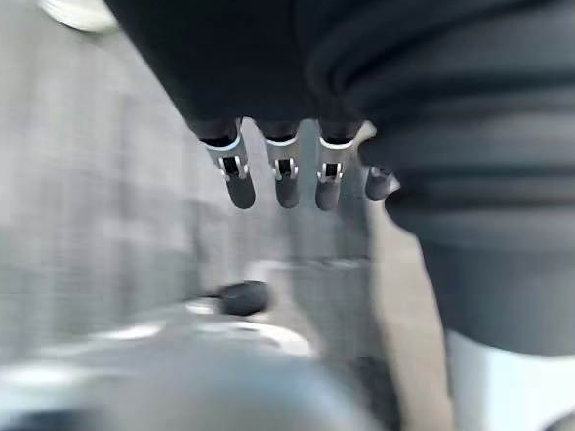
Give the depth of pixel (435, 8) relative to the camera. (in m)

Around 0.045m.

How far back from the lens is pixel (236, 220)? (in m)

Around 0.584m.

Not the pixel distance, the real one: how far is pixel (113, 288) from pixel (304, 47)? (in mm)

Around 575mm.

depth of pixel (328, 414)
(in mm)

Around 132mm.

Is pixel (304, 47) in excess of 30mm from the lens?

Yes.

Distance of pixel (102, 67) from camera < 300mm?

No.

